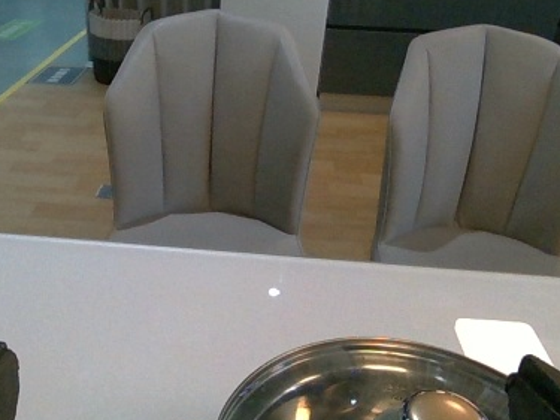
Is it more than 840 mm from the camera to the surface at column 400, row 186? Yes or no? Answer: yes
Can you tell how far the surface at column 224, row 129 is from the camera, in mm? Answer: About 1431 mm.
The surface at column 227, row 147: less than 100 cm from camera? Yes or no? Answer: no
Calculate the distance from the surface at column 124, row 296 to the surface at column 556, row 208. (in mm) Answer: ~1096 mm
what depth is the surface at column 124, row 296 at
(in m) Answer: I'd say 0.694 m.
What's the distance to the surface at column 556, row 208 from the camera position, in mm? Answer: Around 1430 mm.
